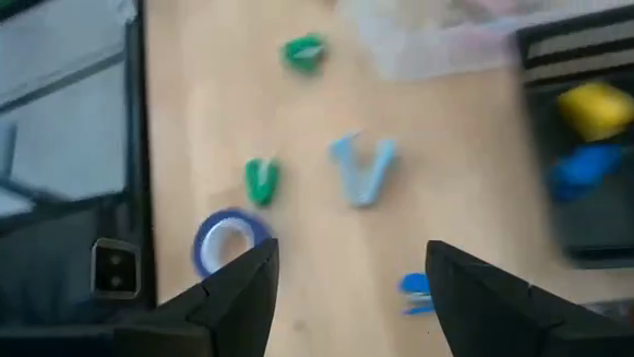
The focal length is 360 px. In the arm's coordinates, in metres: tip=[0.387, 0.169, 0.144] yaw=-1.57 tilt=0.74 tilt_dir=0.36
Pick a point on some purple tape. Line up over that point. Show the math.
Purple tape: at (228, 240)
Where the gripper would land: (402, 287)
Error right in the picture: about -0.143 m
Error up in the picture: about 0.042 m
Picture right, in the arm's axes = (cos(yaw), sin(yaw)) = (cos(-1.57), sin(-1.57)) = (0.001, -1.000)
Picture up, in the arm's axes = (-sin(yaw), cos(yaw)) = (1.000, 0.001)
Move = error right * picture right + error up * picture up = -0.143 * (0.001, -1.000) + 0.042 * (1.000, 0.001) = (0.042, 0.143) m
Target = tip + move = (0.387, 0.169) + (0.042, 0.143) = (0.429, 0.312) m
Length of the move = sqrt(0.042^2 + 0.143^2) = 0.149 m
Lined up already (within 0.02 m)? 0.149 >= 0.02, so no
